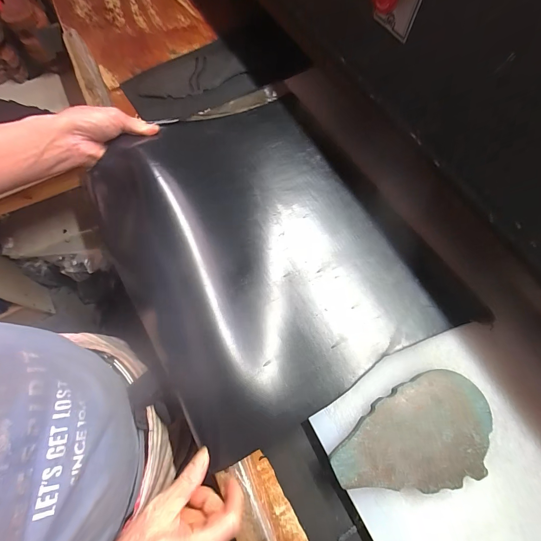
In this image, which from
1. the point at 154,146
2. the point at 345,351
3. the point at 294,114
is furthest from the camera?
the point at 294,114

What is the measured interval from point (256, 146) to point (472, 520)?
1.793 feet

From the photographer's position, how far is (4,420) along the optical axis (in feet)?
0.65

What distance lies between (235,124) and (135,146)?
0.594 ft

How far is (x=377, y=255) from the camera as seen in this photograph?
40.4 cm

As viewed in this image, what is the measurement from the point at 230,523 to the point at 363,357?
0.22 metres

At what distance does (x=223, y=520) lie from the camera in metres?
0.27

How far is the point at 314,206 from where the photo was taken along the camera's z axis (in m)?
0.44

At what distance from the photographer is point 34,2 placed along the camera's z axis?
82.2cm

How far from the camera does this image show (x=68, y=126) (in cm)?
34.8

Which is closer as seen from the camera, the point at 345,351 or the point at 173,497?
the point at 173,497

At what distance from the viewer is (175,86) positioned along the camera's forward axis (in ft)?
1.87

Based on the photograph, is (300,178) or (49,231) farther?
(49,231)

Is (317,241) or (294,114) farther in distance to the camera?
(294,114)

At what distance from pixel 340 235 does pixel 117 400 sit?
1.168 feet

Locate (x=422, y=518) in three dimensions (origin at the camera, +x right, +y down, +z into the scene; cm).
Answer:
(15.8, 25.6, 29.7)

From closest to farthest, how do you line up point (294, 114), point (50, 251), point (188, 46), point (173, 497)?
1. point (173, 497)
2. point (294, 114)
3. point (188, 46)
4. point (50, 251)

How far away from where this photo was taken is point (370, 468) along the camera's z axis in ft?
0.97

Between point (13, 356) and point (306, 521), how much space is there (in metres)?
0.34

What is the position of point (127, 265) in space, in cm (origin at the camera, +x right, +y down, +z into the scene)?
(-21.8, -0.7, 43.8)

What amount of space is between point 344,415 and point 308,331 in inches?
4.07

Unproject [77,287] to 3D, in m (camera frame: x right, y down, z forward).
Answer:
(-0.896, 0.079, 1.337)

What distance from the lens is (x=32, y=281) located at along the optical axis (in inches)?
50.47
